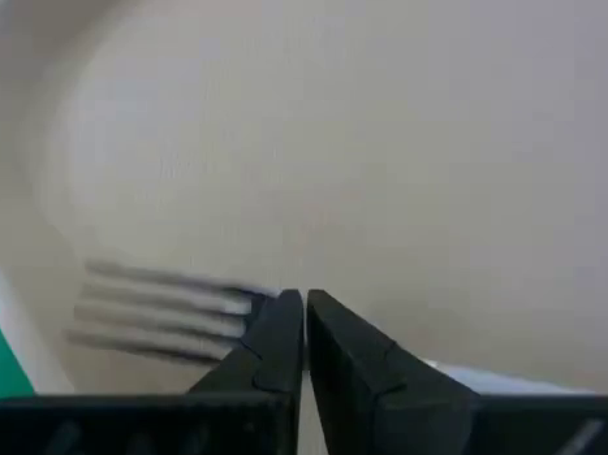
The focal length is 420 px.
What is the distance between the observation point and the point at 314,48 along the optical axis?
0.14 meters

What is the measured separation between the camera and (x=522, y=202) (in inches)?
5.12

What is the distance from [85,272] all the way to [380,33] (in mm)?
128

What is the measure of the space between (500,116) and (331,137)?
52 mm

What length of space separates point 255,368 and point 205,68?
118 mm

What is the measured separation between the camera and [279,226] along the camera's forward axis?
135 millimetres

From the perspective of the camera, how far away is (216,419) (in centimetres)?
3.5

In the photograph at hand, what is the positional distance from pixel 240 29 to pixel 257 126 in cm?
3.8

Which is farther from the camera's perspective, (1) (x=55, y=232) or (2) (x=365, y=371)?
(1) (x=55, y=232)

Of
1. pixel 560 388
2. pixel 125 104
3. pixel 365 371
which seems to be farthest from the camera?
pixel 125 104

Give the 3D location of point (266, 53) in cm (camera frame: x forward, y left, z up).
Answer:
(14.6, 1.3, 6.0)

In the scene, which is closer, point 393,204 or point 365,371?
point 365,371

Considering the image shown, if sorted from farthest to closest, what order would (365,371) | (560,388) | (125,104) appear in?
(125,104) → (560,388) → (365,371)

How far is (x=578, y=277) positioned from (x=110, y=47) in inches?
6.81

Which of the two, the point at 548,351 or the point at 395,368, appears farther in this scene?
the point at 548,351

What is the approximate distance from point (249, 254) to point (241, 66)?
6.6cm

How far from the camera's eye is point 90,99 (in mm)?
149

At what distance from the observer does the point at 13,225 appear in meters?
0.14

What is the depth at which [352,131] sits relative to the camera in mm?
139

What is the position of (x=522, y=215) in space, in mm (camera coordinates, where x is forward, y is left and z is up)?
(129, -64, 4)

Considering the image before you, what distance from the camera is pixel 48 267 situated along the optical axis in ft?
0.45

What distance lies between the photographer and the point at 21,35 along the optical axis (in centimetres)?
14.3

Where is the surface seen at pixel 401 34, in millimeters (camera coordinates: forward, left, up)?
(142, -32, 64)
